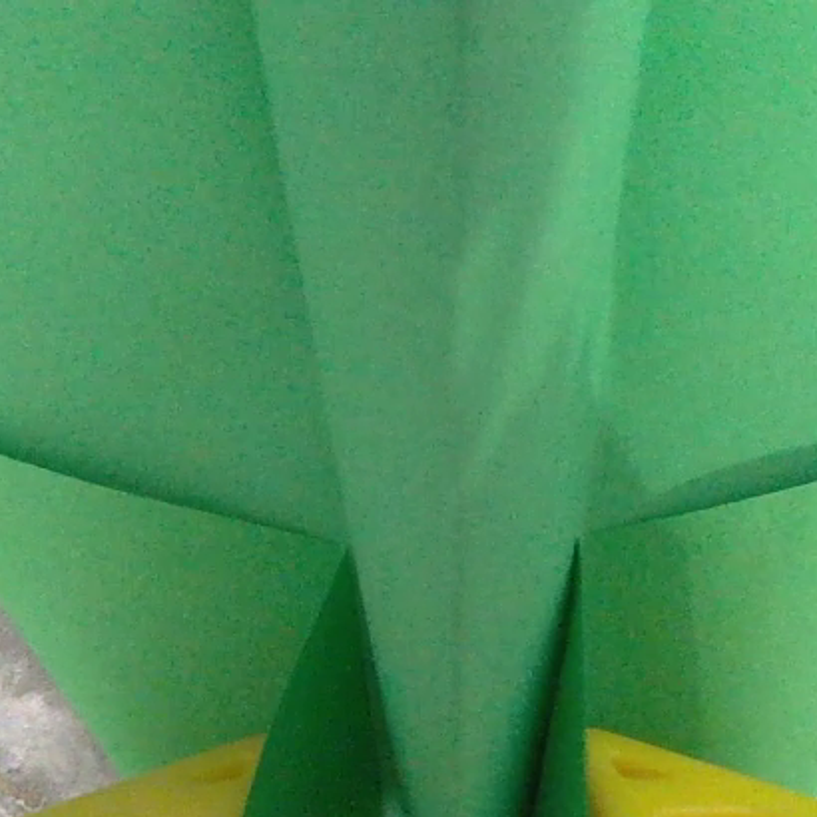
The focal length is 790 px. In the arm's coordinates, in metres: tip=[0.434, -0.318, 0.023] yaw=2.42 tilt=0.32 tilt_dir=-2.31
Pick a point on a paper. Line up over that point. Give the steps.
Paper: pixel (630, 190)
Where the gripper would land: (427, 773)
Offset right in the picture ≈ 0.020 m
Offset up in the picture ≈ 0.065 m
Picture right, in the arm's axes = (cos(yaw), sin(yaw)) = (cos(2.42), sin(2.42)) = (-0.751, 0.661)
Picture up, in the arm's axes = (-sin(yaw), cos(yaw)) = (-0.661, -0.751)
Move = offset right * picture right + offset up * picture up = 0.020 * (-0.751, 0.661) + 0.065 * (-0.661, -0.751) = (-0.058, -0.036) m
New position = tip + move = (0.434, -0.318) + (-0.058, -0.036) = (0.376, -0.354) m
Distance to move = sqrt((-0.058)^2 + (-0.036)^2) = 0.068 m
Lined up to begin with (within 0.02 m)? 0.068 >= 0.02, so no
